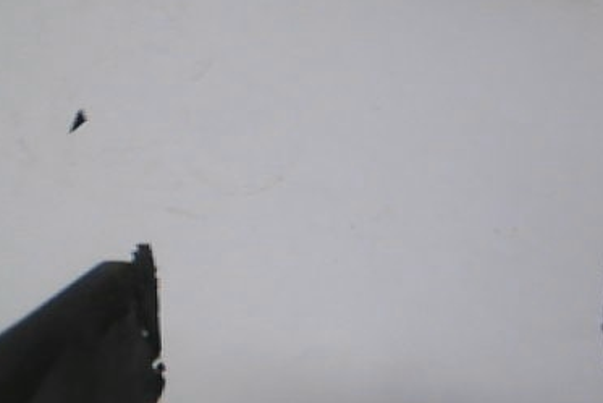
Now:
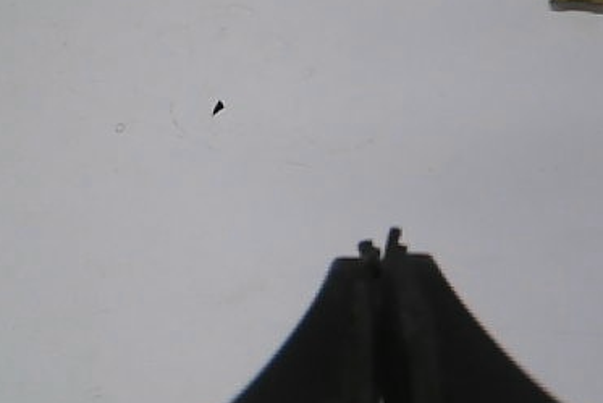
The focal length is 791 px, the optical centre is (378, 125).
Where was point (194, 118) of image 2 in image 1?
[47, 137]
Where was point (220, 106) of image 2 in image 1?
[81, 118]
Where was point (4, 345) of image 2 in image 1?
out of view
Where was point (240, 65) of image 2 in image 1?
[110, 52]
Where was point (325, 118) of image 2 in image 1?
[220, 142]
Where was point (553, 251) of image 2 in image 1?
[497, 354]
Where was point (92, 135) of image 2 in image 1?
out of view
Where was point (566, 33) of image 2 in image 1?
[551, 11]
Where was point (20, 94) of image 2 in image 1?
out of view
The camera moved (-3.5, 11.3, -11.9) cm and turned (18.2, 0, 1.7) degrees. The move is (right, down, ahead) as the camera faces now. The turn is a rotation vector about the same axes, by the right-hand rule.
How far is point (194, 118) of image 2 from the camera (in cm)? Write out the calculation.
Same point in image 1: (47, 137)
Lens distortion: small
Without the rotation = (47, 137) rotated by (-18.2, 0, -1.7) degrees = (32, 409)
Disparity in y = 409 − 118 = 291 px
Pixels from centre = 409 − 125 = 284 px
Depth = (focal length × move down − pixels from centre × move ahead) / disparity = (791 × 11.3 − 284 × (-11.9)) / 291 = (8938.3 − (-3379.6)) / 291 = 12317.9 / 291 = 42.3 cm
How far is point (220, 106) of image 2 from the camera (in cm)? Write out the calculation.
Same point in image 1: (81, 118)
Lens distortion: small
Without the rotation = (81, 118) rotated by (-18.2, 0, -1.7) degrees = (70, 387)
Disparity in y = 387 − 106 = 281 px
Pixels from centre = 387 − 125 = 262 px
Depth = (focal length × move down − pixels from centre × move ahead) / disparity = (791 × 11.3 − 262 × (-11.9)) / 281 = (8938.3 − (-3117.8)) / 281 = 12056.1 / 281 = 42.9 cm
